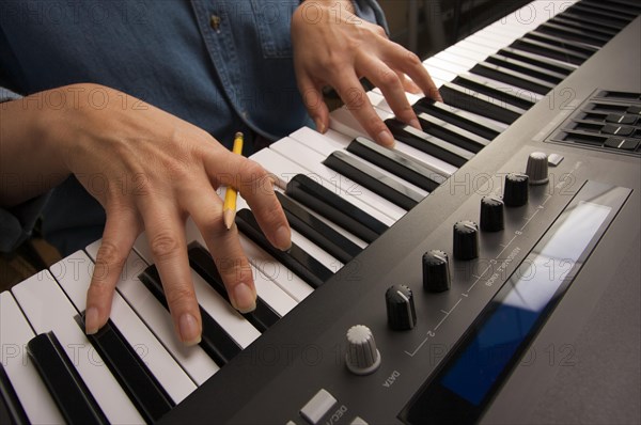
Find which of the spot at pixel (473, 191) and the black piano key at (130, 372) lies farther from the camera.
That's the spot at pixel (473, 191).
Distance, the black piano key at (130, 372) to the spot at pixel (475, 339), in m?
It comes to 0.187 m.
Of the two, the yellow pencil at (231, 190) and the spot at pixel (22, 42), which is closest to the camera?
The nearer one is the yellow pencil at (231, 190).
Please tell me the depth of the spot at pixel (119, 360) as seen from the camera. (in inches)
Close to 18.4 in.
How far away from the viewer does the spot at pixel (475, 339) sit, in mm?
Somewhere near 460 mm.
